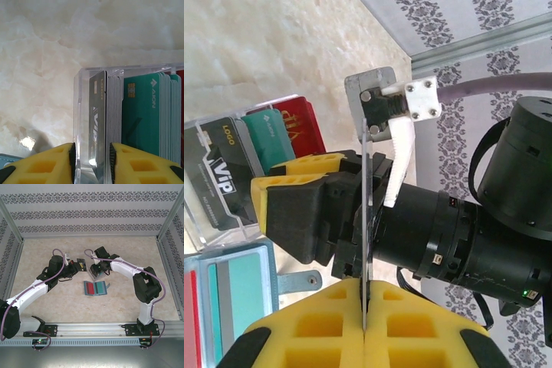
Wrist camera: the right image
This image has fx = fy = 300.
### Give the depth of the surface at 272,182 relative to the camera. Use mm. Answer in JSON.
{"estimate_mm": 201}

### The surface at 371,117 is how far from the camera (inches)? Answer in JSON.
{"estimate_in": 6.4}

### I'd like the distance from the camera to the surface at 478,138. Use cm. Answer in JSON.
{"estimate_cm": 73.9}

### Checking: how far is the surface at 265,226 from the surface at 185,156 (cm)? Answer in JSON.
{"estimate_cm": 10.1}

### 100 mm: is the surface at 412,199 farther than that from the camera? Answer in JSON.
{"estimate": true}

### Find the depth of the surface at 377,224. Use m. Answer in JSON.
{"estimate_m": 0.187}

